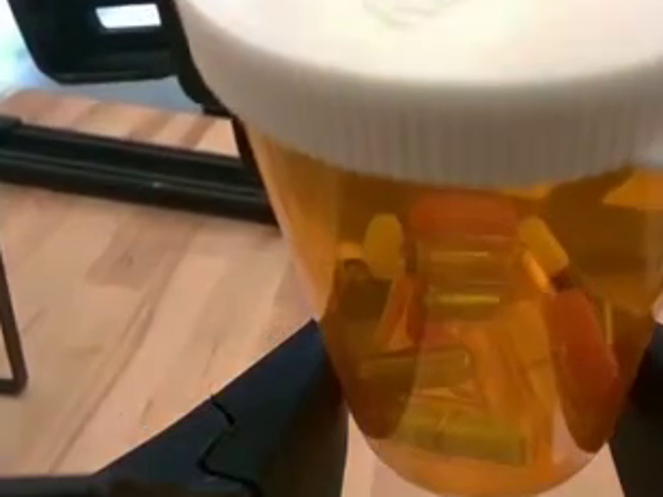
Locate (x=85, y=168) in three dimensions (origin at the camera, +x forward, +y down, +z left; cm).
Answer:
(59.9, -6.7, 20.3)

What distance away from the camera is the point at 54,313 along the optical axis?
0.469m

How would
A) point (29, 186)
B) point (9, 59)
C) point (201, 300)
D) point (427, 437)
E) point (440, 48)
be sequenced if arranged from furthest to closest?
point (9, 59) → point (29, 186) → point (201, 300) → point (427, 437) → point (440, 48)

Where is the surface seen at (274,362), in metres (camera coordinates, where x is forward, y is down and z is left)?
(0.087, 0.014, 0.007)

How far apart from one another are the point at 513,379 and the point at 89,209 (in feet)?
1.805

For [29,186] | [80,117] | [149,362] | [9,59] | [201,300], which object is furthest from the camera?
[9,59]

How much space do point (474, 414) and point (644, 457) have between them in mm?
26

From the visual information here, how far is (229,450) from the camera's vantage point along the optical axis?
6.5 centimetres

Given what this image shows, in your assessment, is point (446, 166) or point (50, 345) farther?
point (50, 345)

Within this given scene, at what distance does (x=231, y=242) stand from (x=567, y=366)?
19.47 inches

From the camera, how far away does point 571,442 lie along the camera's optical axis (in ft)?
0.264

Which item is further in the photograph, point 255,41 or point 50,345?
point 50,345

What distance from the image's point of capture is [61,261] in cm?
51.5

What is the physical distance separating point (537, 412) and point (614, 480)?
1.154ft

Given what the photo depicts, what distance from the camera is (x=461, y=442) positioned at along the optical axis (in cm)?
7.9

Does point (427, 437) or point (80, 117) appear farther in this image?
point (80, 117)

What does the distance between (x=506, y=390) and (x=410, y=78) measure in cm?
4.0

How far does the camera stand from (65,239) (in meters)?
0.539

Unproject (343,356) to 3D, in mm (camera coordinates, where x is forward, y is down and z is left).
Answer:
(78, 12, -2)

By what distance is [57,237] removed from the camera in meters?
0.541

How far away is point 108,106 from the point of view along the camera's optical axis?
0.734 m

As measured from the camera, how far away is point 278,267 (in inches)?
20.82

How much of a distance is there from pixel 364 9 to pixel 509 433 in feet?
0.165
